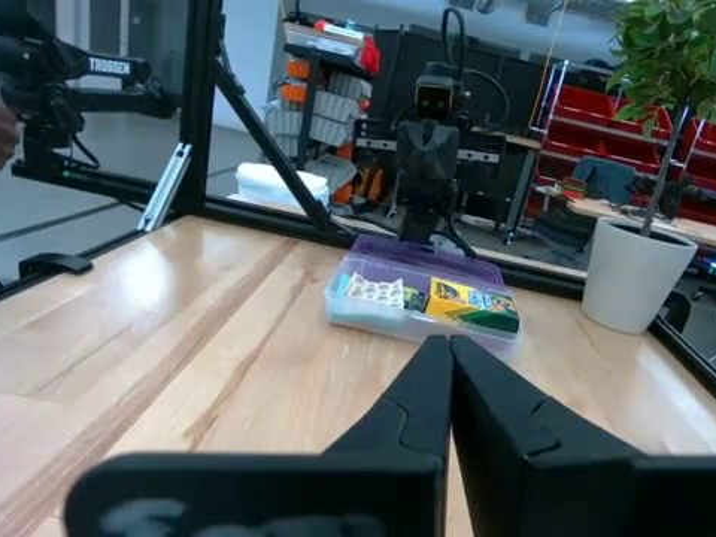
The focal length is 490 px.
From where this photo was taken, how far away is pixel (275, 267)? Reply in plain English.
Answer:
The z-distance from the camera to pixel (275, 267) is 24.9 in.
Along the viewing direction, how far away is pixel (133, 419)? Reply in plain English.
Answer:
The picture puts pixel (133, 419) at a depth of 13.3 in.
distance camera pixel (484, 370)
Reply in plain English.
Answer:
Along the camera's viewing axis, pixel (484, 370) is 3.3 in out.
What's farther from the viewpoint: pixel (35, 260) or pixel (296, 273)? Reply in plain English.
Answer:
Checking pixel (35, 260) against pixel (296, 273), the farther from the camera turns out to be pixel (296, 273).
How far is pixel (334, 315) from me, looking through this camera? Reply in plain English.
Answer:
The z-distance from the camera to pixel (334, 315) is 19.9 in.
